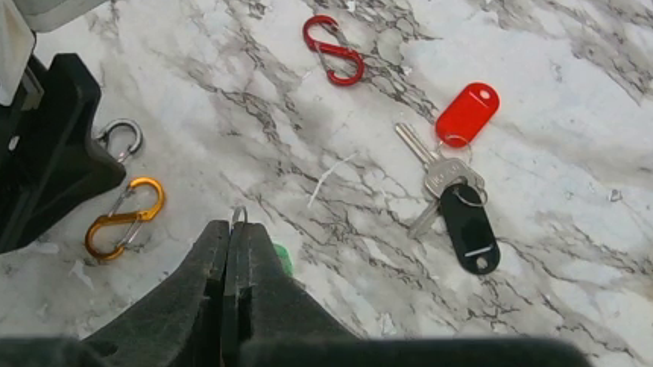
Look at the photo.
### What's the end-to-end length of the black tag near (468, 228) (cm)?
around 4.8 centimetres

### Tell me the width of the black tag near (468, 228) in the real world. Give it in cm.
around 2.1 centimetres

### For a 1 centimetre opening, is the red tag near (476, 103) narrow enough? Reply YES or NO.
NO

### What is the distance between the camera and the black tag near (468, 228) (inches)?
around 12.2 inches

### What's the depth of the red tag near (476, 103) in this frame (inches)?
around 13.4 inches

